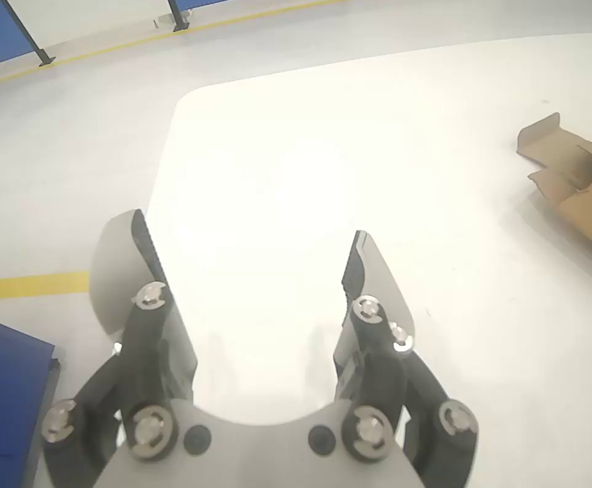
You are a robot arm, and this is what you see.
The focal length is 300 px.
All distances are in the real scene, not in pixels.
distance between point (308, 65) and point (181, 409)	2170 mm
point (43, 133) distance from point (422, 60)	2439 mm
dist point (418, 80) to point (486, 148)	164 mm
